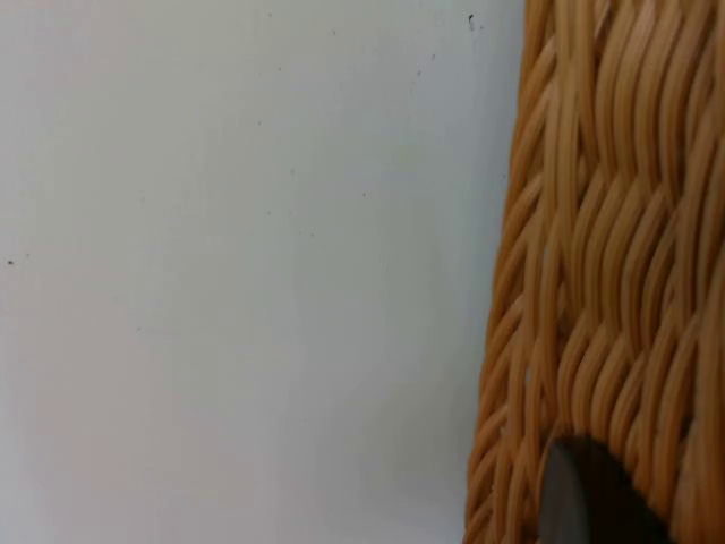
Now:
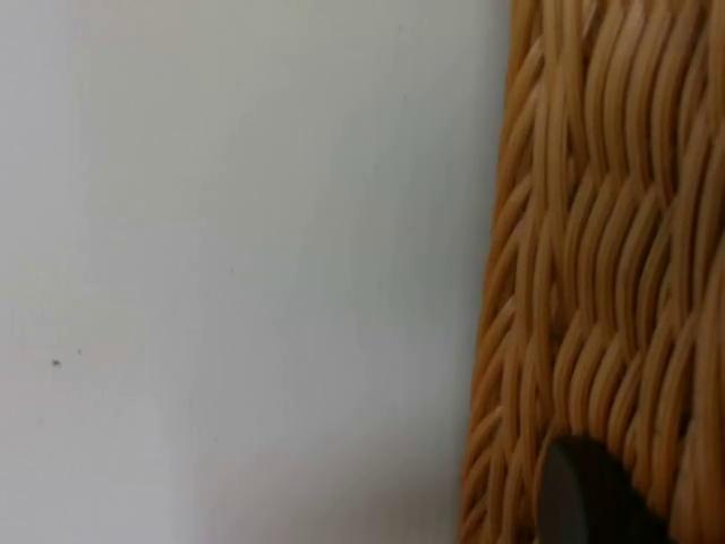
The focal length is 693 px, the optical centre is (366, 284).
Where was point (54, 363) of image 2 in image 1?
[9, 262]
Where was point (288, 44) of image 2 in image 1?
[179, 32]
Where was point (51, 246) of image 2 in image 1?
[4, 178]
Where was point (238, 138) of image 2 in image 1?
[143, 102]
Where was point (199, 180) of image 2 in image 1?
[114, 132]
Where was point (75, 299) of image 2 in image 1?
[24, 218]
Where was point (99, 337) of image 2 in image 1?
[43, 246]
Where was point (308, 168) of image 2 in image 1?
[202, 124]
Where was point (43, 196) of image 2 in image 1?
out of view
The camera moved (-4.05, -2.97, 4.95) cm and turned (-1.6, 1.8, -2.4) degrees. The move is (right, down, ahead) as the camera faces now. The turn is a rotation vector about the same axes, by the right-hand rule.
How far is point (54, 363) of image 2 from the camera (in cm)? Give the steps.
Match in image 1: (9, 262)
Lens distortion: small
Without the rotation = (9, 262) rotated by (1.6, -1.8, 2.4) degrees = (-18, 226)
Parallax in y = 226 − 363 = -137 px
Pixels from centre = 226 − 284 = -58 px
Depth = (focal length × move down − pixels from centre × move ahead) ÷ parallax = (693 × (-2.97) − (-58) × 4.95) ÷ (-137) = (-2058.21 − (-287.1)) ÷ (-137) = -1771.11 ÷ (-137) = 12.9 cm
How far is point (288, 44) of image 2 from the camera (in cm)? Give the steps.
Match in image 1: (179, 32)
Lens distortion: small
Without the rotation = (179, 32) rotated by (1.6, -1.8, 2.4) degrees = (165, -1)
Parallax in x = 165 − 288 = -123 px
Pixels from centre = 165 − 366 = -201 px
Depth = (focal length × move right − pixels from centre × move ahead) ÷ parallax = (693 × (-4.05) − (-201) × 4.95) ÷ (-123) = (-2806.65 − (-994.95)) ÷ (-123) = -1811.7 ÷ (-123) = 14.7 cm
